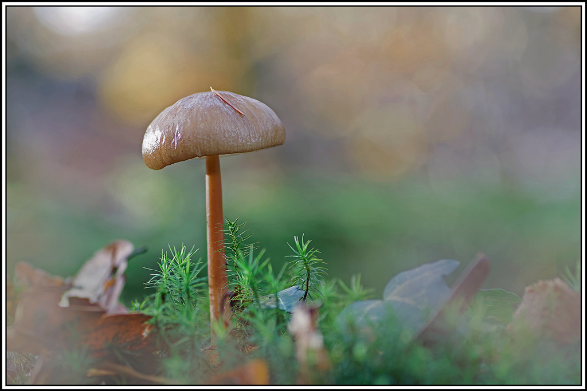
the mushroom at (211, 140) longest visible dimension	74 mm
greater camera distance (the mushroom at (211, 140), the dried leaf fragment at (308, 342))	the mushroom
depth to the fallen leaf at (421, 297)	110 mm
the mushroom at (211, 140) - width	44 mm
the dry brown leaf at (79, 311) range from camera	120 mm
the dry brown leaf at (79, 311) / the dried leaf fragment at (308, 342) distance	68 mm
